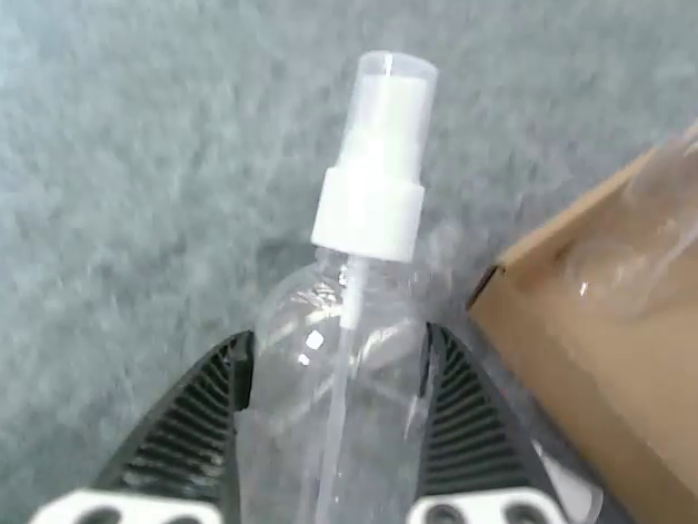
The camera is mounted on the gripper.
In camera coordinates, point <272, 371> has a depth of 12.4 cm.
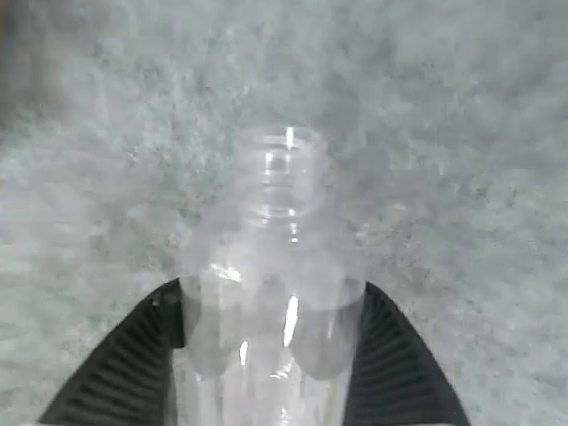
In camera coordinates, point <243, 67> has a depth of 13.0 cm.
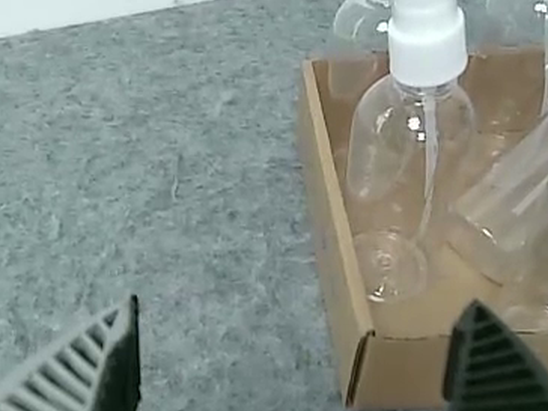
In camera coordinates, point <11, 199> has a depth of 38.9 cm.
